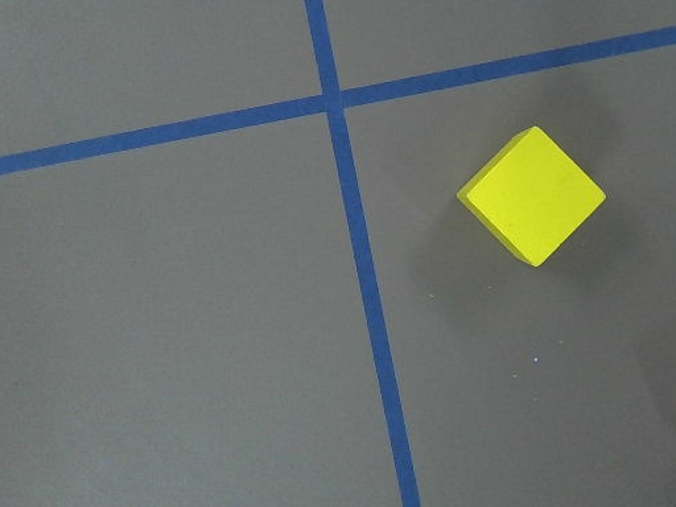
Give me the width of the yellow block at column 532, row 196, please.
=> about 52mm
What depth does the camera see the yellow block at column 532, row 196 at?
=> about 295mm
